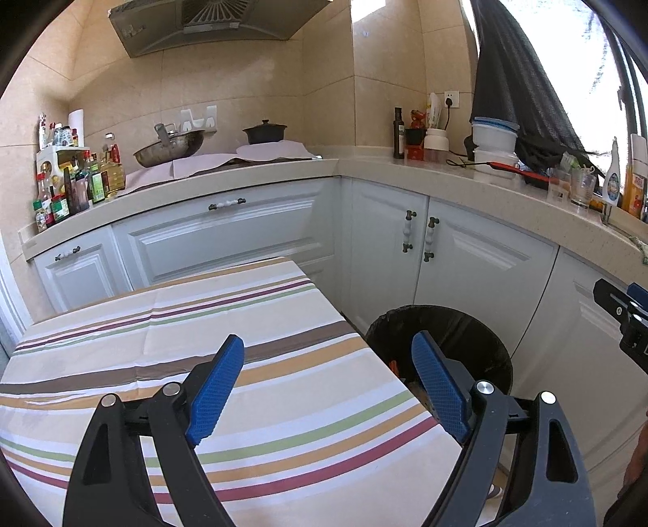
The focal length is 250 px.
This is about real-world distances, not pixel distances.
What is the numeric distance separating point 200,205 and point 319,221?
1.403ft

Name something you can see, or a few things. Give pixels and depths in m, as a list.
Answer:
- striped tabletop [161, 345]: 0.285 m

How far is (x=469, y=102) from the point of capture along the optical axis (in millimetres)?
769

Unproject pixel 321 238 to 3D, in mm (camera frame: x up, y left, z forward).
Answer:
(129, 25, 936)

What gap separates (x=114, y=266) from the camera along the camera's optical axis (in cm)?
57.3

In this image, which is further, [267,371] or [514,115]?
[514,115]

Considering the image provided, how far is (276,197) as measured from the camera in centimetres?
77.9

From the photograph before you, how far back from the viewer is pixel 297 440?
18.8 cm

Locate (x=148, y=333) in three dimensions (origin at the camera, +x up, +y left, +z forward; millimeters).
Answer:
(-95, 277, 303)

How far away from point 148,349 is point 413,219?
2.115ft

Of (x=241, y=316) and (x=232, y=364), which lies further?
(x=241, y=316)

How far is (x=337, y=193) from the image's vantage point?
0.881 meters

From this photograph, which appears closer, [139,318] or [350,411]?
[350,411]

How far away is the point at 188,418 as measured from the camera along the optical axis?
0.199 feet

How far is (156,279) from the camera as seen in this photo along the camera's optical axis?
0.681 meters

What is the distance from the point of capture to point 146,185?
608 mm

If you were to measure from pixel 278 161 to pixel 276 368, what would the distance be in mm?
688

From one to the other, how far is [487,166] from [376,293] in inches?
23.62
